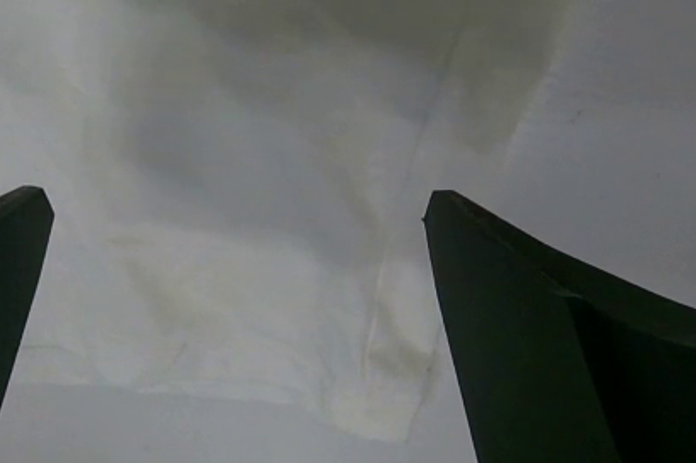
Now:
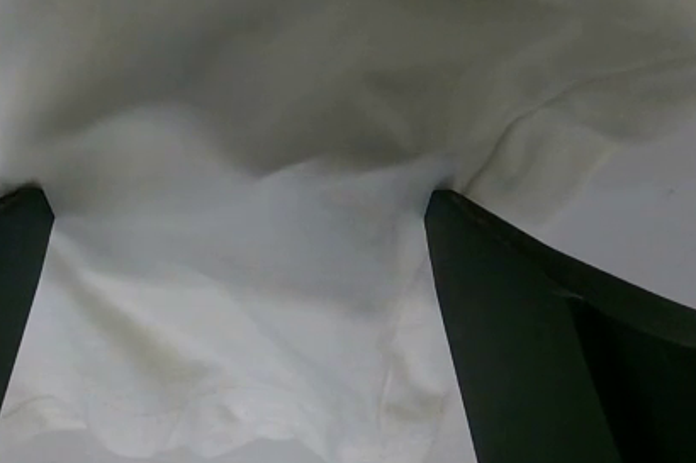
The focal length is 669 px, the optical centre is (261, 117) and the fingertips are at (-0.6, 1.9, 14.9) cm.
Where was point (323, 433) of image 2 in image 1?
[314, 388]
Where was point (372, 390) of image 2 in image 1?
[357, 337]
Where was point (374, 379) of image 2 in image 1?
[359, 324]
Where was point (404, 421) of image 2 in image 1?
[390, 373]
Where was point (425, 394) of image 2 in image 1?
[411, 349]
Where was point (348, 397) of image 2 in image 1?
[337, 346]
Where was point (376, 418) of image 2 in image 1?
[360, 364]
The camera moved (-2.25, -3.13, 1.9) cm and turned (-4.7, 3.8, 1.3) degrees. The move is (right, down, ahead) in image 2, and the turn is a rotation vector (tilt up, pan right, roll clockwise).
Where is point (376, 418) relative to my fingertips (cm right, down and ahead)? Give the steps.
Same point in image 1: (360, 364)
Lens distortion: small
Corrected for the turn = (360, 364) rotated by (4.7, -3.8, -1.3) degrees = (318, 300)
Shift in y = 300 - 418 = -118 px
Pixels from centre = 300 - 117 = 183 px
Depth = (focal length * move down - pixels from centre * move ahead) / shift = (669 * (-3.13) - 183 * 1.9) / (-118) = (-2093.97 - 347.7) / (-118) = -2441.67 / (-118) = 20.7 cm
Right of the camera = (x - centre x) * depth / focal length = (376 - 261) * 20.7 / 669 = 3.6 cm
Down from the camera = (y - centre y) * depth / focal length = (418 - 117) * 20.7 / 669 = 9.3 cm
From the fingertips = (right, down, depth) - fingertips = (3.6, 9.3, 20.7) - (-0.6, 1.9, 14.9) = (4.2, 7.4, 5.8) cm
Between the fingers? no
